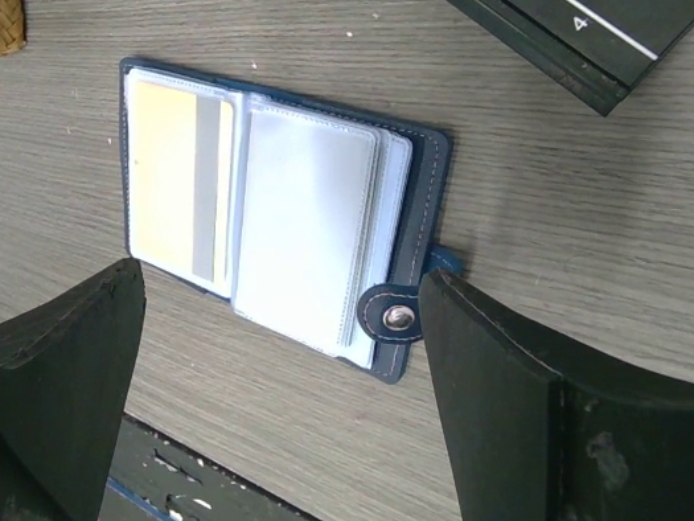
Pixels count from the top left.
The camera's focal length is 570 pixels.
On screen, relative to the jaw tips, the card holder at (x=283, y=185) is higher.
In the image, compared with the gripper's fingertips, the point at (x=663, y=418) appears lower.
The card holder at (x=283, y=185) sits 7.9 cm from the gripper's fingertips.
